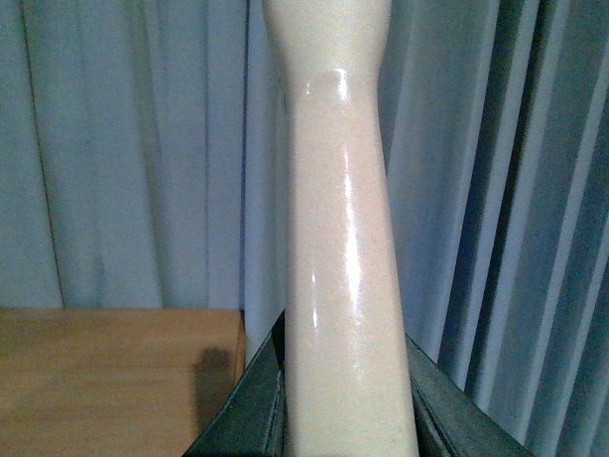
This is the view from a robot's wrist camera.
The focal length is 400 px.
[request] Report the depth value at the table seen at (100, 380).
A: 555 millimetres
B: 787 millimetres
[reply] A: 555 millimetres
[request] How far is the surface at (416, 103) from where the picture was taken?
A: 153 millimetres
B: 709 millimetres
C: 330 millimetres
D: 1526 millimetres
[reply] B: 709 millimetres
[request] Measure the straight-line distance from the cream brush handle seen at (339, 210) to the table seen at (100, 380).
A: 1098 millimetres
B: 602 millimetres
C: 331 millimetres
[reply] B: 602 millimetres
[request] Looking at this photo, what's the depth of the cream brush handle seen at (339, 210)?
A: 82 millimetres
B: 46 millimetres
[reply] A: 82 millimetres
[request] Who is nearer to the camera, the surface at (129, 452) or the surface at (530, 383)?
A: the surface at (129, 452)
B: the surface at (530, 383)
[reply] A: the surface at (129, 452)
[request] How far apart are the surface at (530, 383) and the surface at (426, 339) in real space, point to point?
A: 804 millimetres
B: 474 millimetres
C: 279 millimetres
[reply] C: 279 millimetres
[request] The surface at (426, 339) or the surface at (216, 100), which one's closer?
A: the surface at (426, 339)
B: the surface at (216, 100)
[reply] B: the surface at (216, 100)
